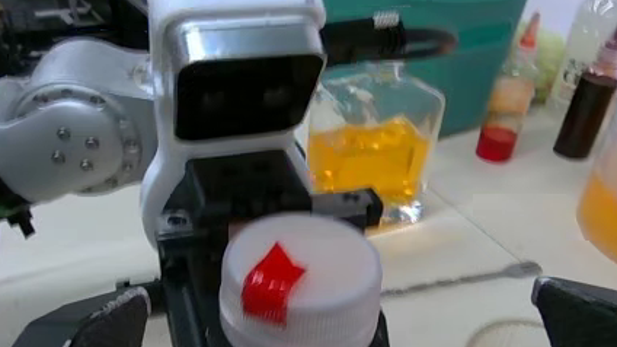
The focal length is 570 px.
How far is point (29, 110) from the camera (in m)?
0.250
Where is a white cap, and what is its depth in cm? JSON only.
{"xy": [326, 328], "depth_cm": 11.8}
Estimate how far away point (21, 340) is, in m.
0.075
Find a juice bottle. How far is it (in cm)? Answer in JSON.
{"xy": [301, 274], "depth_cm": 12.0}
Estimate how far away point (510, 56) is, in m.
0.557
